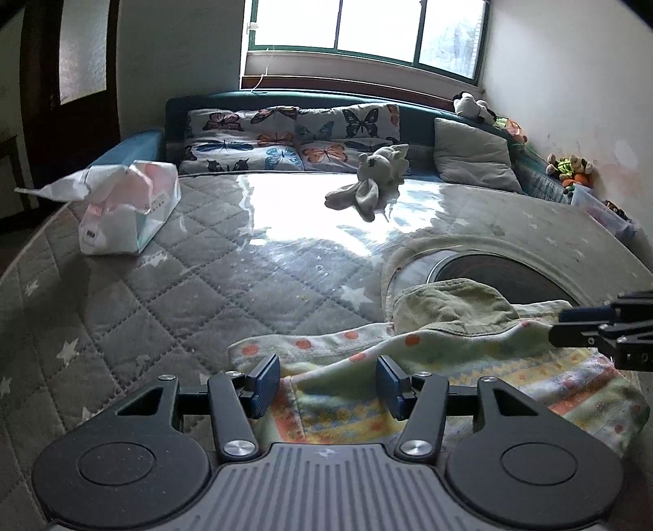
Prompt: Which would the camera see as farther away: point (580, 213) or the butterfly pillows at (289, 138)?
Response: The butterfly pillows at (289, 138)

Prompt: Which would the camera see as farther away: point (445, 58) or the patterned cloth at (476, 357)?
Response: Point (445, 58)

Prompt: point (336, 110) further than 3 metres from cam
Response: No

